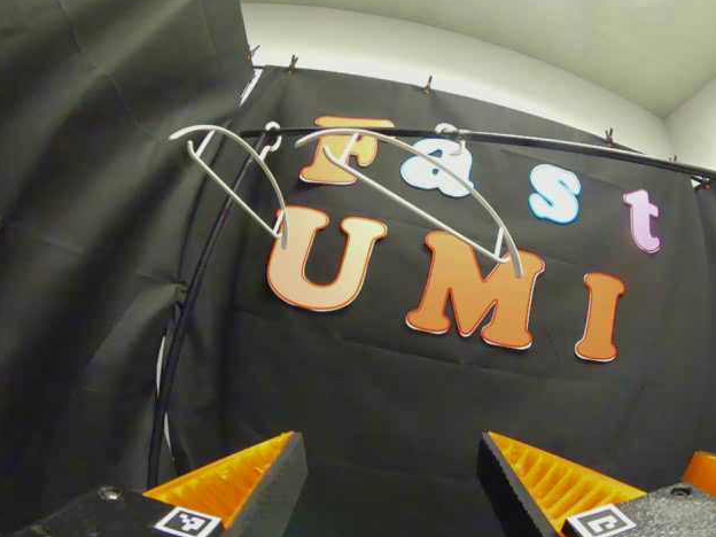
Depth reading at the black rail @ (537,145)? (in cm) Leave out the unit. 49.0
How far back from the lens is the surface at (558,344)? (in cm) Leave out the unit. 90.0
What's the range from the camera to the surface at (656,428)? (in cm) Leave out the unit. 67.4
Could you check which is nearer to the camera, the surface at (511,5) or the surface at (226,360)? surface at (226,360)
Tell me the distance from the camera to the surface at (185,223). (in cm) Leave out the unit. 102.5
